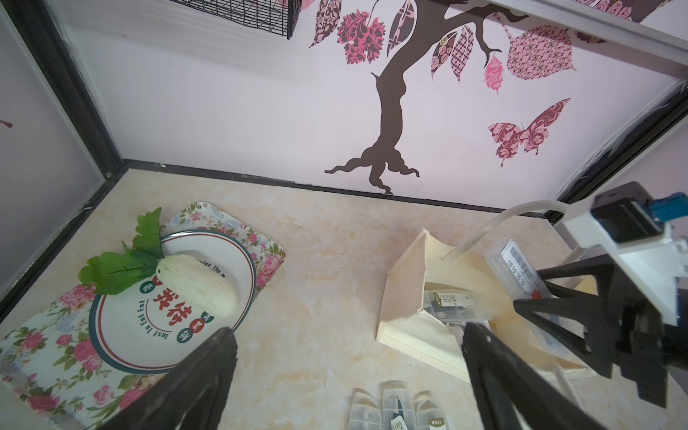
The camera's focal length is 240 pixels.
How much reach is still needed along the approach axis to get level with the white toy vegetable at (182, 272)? About 0.196 meters
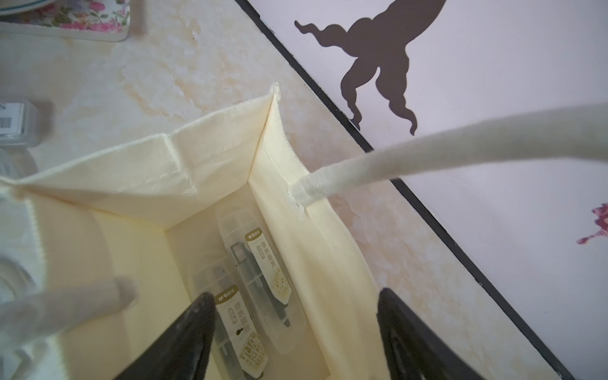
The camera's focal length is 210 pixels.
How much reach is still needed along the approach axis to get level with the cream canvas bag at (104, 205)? About 0.030 meters
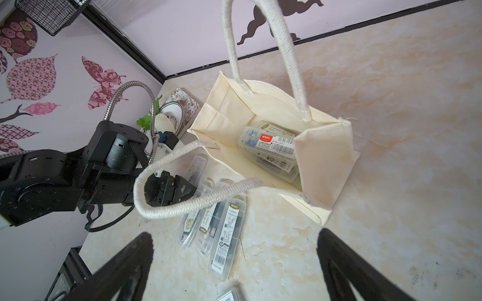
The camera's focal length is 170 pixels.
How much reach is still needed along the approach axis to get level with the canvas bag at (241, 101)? About 0.272 meters
